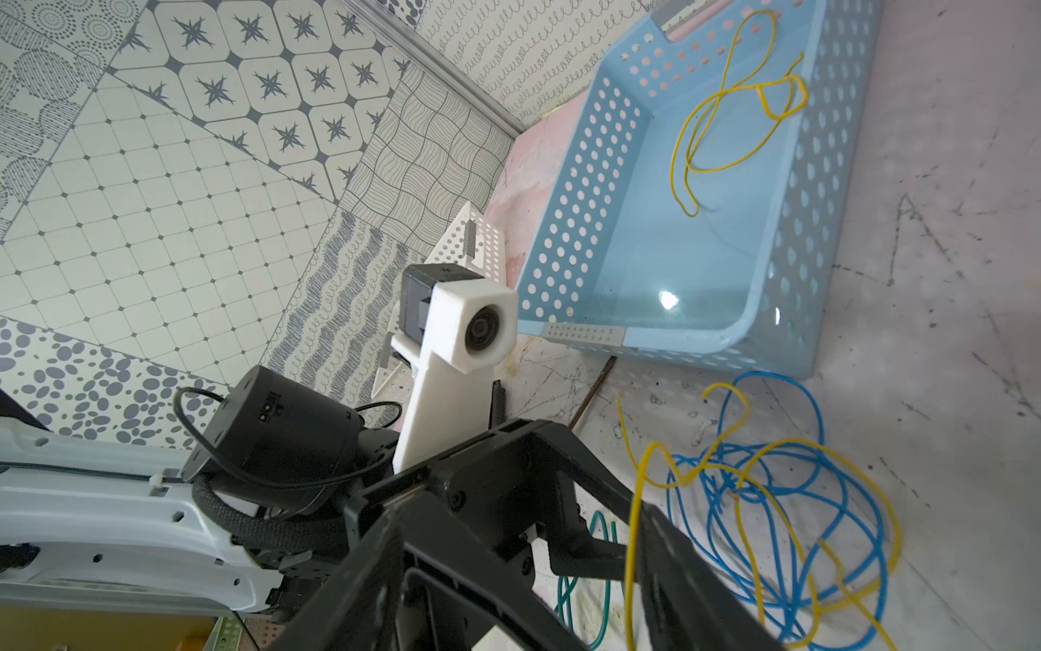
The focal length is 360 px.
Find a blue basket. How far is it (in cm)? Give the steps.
Position in the image: (706, 290)
Endpoints: (570, 144), (845, 196)
Size in pixels = √((845 - 570)² + (196 - 144)²) = 280 px
Physical size ≈ 22.5 cm
Depth = focal length × physical size / size in pixels = 360 × 22.5 / 280 = 28.9 cm
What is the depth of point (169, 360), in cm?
59.2
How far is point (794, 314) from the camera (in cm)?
17.5
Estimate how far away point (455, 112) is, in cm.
77.8
